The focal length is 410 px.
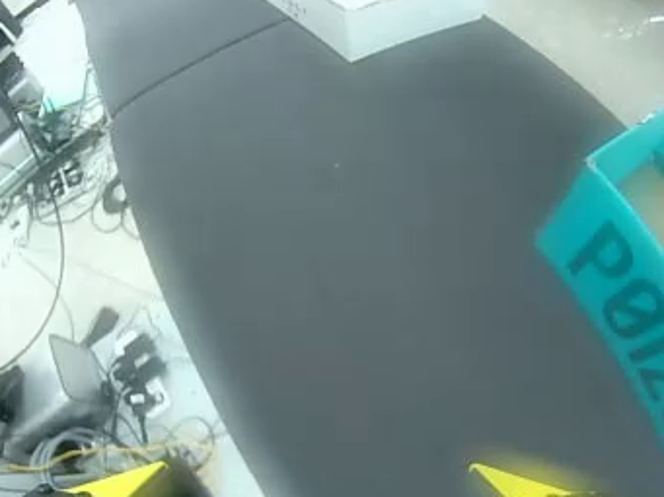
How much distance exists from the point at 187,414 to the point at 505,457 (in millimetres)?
922

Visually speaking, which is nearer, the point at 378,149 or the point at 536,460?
the point at 536,460

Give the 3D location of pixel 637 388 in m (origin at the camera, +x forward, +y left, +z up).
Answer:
(0.346, -0.345, -0.137)

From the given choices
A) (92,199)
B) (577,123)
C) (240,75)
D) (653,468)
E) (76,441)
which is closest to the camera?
(653,468)

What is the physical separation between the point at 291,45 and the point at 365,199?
0.36m

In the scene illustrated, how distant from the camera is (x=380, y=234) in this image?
0.47 metres

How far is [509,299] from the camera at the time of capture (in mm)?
420

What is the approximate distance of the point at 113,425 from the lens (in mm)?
1012

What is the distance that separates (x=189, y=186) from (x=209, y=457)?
78.7cm

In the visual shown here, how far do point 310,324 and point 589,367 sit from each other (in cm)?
31.5

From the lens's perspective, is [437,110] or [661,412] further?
[437,110]

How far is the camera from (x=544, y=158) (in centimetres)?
49.9

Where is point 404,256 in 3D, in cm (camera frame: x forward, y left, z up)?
(45.5, -8.0, -0.8)

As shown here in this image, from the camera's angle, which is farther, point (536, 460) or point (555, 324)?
point (555, 324)

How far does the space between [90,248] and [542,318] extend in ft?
5.29

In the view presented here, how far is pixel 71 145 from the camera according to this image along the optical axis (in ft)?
5.53

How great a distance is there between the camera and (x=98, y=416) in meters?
0.99

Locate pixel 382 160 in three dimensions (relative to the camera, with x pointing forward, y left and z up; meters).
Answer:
(0.518, -0.064, 0.113)

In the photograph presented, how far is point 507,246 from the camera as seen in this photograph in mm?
448

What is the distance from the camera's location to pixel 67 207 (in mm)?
1594

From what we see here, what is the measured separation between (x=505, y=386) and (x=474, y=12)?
64.1 cm

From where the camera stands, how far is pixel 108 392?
1050 millimetres

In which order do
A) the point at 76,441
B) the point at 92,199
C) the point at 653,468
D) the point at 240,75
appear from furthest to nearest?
the point at 92,199, the point at 76,441, the point at 240,75, the point at 653,468
